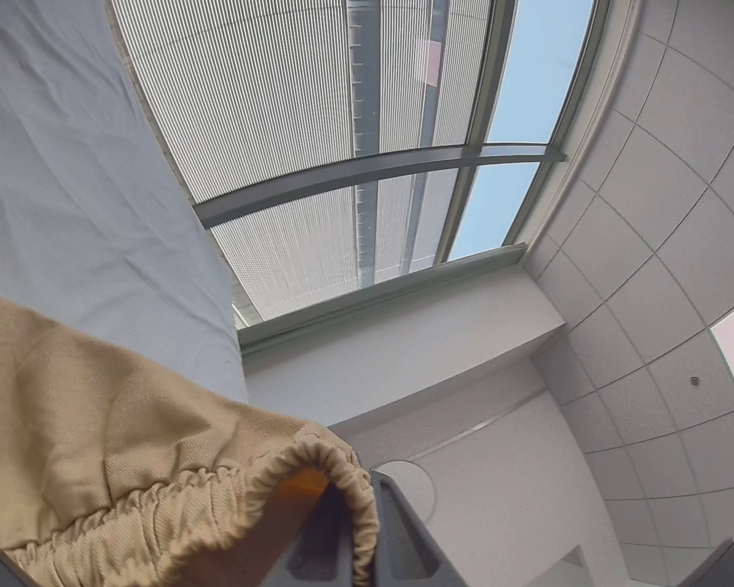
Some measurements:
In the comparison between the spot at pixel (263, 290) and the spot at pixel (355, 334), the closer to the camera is the spot at pixel (263, 290).
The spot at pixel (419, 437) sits 7.5 feet from the camera.
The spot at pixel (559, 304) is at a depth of 7.6 feet.
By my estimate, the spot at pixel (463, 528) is 6.0 feet from the camera.
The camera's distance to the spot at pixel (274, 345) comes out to 6.4 feet.
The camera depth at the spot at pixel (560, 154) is 5.9 feet.
